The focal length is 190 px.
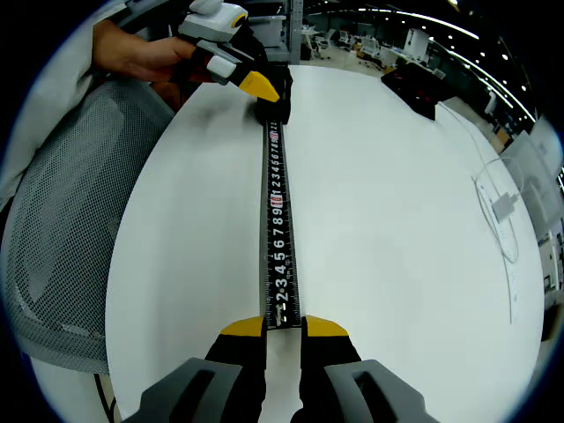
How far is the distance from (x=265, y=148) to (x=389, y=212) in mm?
155

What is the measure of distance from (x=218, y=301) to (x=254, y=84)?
23.3cm

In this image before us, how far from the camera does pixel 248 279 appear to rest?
0.14 m

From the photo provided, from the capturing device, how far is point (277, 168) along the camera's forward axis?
185mm

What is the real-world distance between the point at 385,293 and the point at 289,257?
9.2 cm

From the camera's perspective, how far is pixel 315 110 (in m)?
0.26

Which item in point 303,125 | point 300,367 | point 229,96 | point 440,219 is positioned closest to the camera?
point 300,367

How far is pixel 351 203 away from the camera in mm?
179

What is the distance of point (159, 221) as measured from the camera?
0.537 ft

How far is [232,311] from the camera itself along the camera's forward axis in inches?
5.18

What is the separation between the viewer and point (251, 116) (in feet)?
0.81

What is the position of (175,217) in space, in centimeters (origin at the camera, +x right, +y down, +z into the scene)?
(-11.0, -0.8, 16.6)

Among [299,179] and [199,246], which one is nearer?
[199,246]

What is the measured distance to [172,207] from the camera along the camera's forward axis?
171 mm

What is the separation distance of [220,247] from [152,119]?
0.30 meters

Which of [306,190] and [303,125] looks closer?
[306,190]

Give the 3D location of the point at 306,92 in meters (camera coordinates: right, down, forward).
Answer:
(0.042, -0.256, 0.292)

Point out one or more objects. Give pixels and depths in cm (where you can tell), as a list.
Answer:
- mesh chair [54, 256]
- case [270, 110]: 21.4 cm
- blade [278, 228]: 15.5 cm
